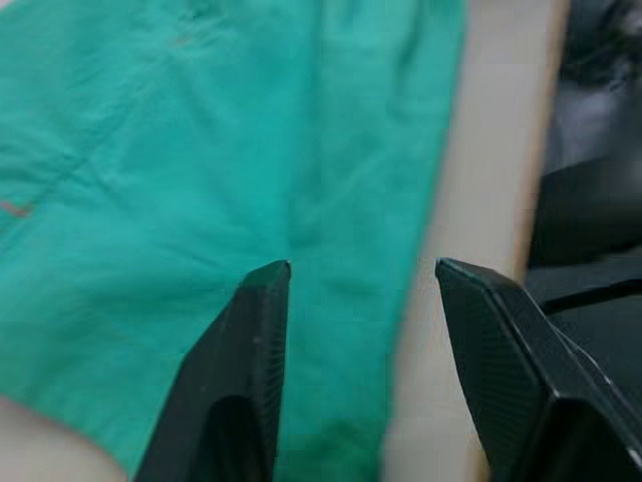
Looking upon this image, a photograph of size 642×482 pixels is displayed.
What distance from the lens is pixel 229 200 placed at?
14.2 centimetres

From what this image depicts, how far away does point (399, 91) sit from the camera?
0.547ft

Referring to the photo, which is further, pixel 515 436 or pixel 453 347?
pixel 453 347

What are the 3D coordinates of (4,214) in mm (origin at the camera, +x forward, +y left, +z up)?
(136, 111, 9)

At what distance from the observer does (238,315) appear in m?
0.068

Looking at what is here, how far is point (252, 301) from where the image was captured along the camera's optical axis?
71 mm

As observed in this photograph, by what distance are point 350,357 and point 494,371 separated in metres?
0.047

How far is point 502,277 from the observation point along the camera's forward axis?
0.079m

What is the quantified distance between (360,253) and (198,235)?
0.054 m

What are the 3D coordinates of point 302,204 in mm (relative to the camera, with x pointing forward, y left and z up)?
(138, 7, 13)

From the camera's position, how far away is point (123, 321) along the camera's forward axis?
0.373ft

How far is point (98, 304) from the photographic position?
11.5 cm

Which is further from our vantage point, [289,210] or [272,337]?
[289,210]

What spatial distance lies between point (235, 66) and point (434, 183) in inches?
3.92

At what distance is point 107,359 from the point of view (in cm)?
11.1

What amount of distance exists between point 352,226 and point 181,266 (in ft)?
0.183

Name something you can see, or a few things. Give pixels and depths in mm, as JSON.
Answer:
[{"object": "shorts", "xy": [201, 150], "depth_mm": 154}]
